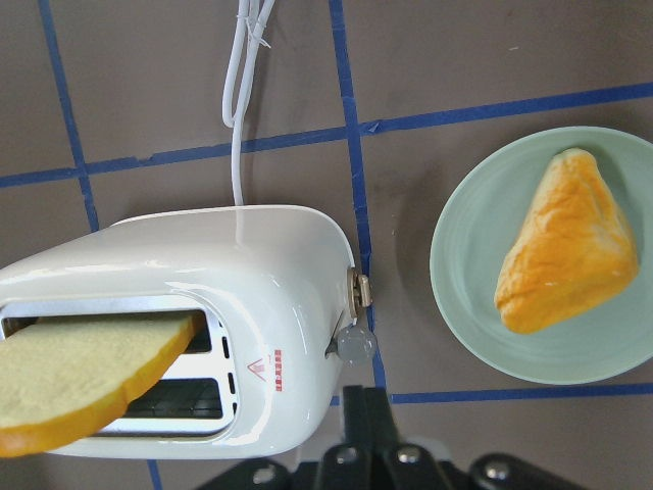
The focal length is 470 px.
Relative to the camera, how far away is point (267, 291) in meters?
0.252

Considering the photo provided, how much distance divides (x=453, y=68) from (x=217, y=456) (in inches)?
12.34

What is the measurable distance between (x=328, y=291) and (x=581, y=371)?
23.1 centimetres

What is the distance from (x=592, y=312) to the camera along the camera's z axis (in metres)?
0.376

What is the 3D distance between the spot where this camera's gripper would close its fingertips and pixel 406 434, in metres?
0.304

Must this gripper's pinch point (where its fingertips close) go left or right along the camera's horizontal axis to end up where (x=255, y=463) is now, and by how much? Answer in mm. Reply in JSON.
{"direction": "left", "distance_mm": 28}

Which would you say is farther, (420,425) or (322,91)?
(420,425)

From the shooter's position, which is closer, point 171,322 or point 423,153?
point 171,322

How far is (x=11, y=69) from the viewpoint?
0.410 meters

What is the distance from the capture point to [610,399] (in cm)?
39.7

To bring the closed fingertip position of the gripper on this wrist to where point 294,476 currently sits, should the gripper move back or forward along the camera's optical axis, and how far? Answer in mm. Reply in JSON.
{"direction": "back", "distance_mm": 49}

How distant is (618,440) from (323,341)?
12.16 inches

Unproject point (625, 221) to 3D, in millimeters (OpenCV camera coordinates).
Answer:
(212, -15, 340)

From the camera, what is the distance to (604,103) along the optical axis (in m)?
0.346

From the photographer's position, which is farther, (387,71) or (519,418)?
(519,418)

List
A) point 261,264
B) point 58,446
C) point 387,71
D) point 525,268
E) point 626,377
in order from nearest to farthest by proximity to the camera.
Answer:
point 58,446 → point 261,264 → point 525,268 → point 387,71 → point 626,377

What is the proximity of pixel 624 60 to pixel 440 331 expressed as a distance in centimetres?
24.8

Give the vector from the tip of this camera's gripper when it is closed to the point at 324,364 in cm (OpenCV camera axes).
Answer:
(-1.5, 1.0, 10.8)

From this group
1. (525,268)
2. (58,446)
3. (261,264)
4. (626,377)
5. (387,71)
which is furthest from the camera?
(626,377)

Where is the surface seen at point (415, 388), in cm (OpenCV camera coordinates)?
(7.4, 13.1, 42.2)

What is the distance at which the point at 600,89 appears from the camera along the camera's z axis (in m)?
0.344

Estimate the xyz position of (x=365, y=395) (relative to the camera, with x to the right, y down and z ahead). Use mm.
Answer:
(10, 49, 149)

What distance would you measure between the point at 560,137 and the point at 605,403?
0.757 ft

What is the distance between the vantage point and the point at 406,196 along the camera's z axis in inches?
15.13

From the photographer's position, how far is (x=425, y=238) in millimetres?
390

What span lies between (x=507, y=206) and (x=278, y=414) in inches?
9.19

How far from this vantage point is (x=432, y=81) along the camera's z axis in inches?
14.21
